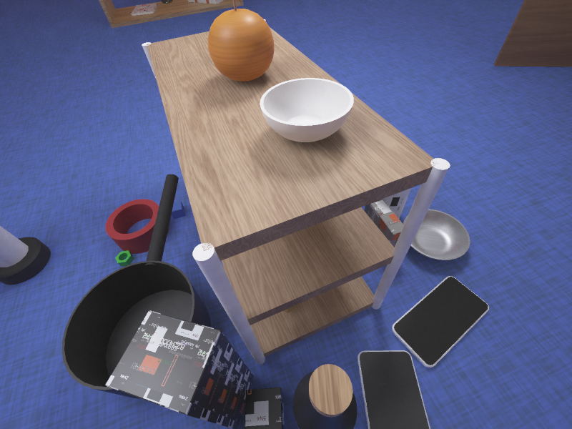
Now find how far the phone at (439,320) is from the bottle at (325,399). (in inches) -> around 12.7 in
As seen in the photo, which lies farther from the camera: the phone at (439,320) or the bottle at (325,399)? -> the phone
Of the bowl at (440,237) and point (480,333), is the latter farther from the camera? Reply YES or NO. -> NO
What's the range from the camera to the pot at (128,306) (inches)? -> around 18.7 in
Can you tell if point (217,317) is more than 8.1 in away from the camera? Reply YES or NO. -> YES
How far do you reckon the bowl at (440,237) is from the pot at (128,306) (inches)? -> around 22.6 in
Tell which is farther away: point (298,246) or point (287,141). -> point (298,246)
